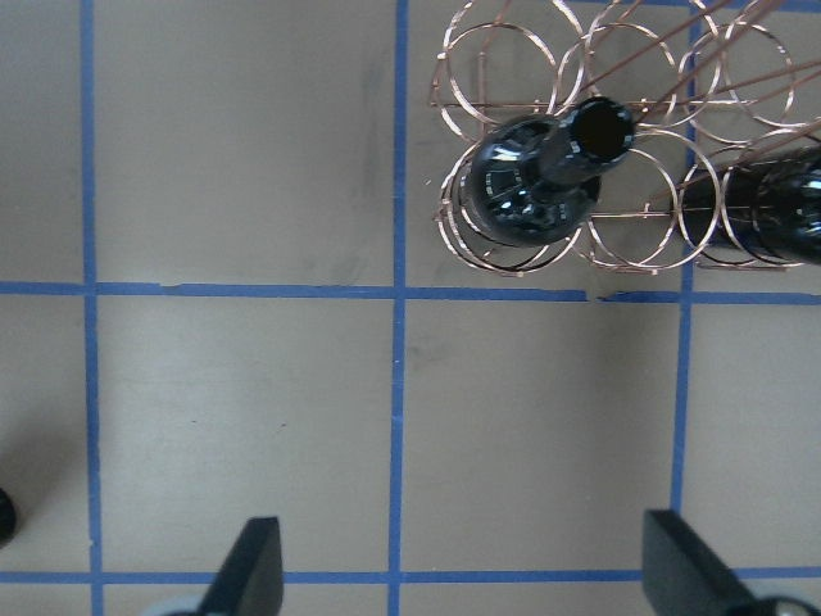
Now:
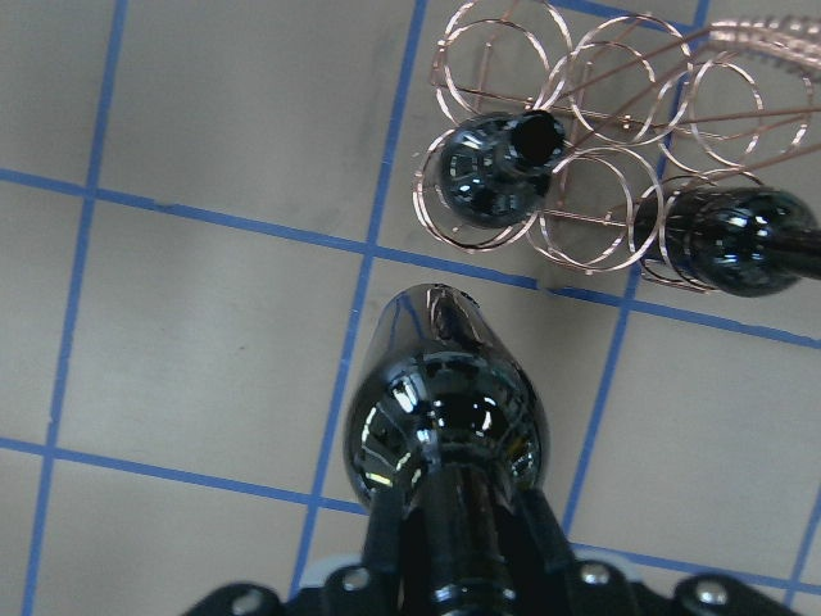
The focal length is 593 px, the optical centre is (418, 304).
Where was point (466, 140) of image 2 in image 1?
[497, 154]
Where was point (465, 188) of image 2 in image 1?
[506, 205]
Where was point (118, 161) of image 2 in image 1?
[115, 251]
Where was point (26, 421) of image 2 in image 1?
[65, 550]
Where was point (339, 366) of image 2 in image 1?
[390, 425]
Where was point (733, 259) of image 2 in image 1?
[818, 227]
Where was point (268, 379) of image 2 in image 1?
[316, 453]
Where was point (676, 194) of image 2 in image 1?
[730, 169]
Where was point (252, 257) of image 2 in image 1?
[275, 325]
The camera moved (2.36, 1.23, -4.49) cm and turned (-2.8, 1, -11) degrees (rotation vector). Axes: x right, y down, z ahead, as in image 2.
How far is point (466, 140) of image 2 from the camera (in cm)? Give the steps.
Match in image 1: (497, 154)
Lens distortion: small
Without the rotation = (497, 154) rotated by (2.8, -1, 11) degrees = (518, 141)
Parallax in x = 518 - 466 = 52 px
Pixels from centre = 518 - 418 = 100 px
Depth = (focal length * move right - pixels from centre * move ahead) / parallax = (593 * 2.36 - 100 * (-4.49)) / 52 = (1399.48 - (-449)) / 52 = 1848.48 / 52 = 35.5 cm
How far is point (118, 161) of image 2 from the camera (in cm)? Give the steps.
Match in image 1: (115, 251)
Lens distortion: small
Without the rotation = (115, 251) rotated by (2.8, -1, 11) degrees = (118, 162)
Parallax in y = 162 - 161 = 1 px, too small to triangulate
Depth by eye ≈ 50.4 cm
